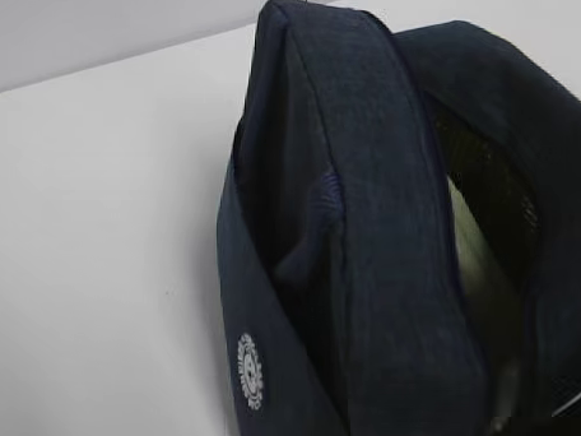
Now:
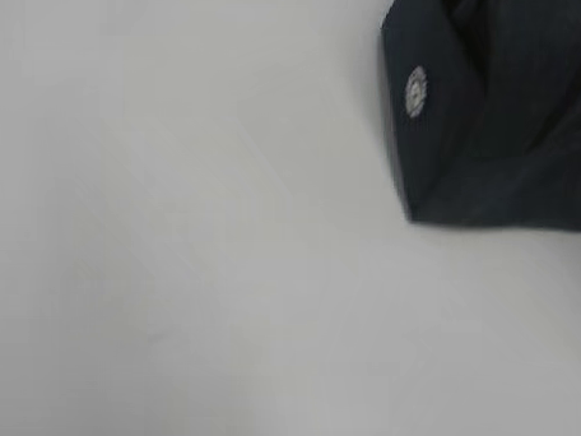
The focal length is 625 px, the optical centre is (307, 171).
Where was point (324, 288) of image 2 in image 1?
out of view
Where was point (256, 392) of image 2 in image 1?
out of view
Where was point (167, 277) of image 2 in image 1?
out of view
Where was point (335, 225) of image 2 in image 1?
out of view
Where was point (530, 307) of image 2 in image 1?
out of view
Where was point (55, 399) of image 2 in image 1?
out of view
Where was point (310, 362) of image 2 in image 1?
out of view
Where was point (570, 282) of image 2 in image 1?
out of view
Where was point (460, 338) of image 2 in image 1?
out of view
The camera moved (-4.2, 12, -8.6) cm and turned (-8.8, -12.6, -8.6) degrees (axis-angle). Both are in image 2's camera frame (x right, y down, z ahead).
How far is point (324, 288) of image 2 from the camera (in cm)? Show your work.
Same point in image 1: out of view, so can't triangulate
Depth ≈ 39.7 cm
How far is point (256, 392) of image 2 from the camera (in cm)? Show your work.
Same point in image 1: out of view, so can't triangulate
Depth ≈ 36.0 cm
